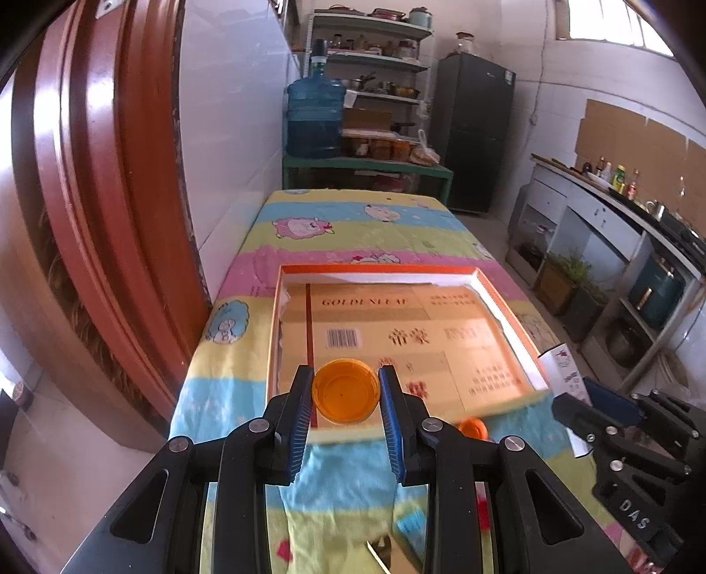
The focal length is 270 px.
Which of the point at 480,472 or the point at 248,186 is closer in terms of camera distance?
the point at 480,472

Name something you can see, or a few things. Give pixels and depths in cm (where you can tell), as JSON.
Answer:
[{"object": "kitchen counter", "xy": [618, 207]}, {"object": "shallow cardboard box", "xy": [282, 326], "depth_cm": 30.4}, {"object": "small orange cap", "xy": [472, 429], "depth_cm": 22.0}]

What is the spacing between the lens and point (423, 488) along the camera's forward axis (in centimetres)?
18.4

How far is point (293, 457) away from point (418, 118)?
2.51 m

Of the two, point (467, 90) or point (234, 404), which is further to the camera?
point (467, 90)

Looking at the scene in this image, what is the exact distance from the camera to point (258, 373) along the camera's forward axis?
262 mm

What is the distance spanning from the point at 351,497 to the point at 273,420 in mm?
151

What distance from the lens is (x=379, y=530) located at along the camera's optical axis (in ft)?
0.51

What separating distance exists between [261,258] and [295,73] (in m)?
1.32

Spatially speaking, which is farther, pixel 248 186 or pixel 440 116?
pixel 440 116

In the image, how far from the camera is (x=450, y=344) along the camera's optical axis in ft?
1.01

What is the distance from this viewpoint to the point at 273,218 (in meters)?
0.56

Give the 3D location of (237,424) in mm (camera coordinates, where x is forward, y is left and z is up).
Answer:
(214, 100, -110)

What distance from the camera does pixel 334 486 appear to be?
18.4 cm

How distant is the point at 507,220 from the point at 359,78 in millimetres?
1853

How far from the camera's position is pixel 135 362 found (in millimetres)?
269

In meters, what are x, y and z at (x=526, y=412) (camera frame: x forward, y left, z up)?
(0.239, -0.200, -0.123)

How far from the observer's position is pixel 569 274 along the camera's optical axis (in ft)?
3.59
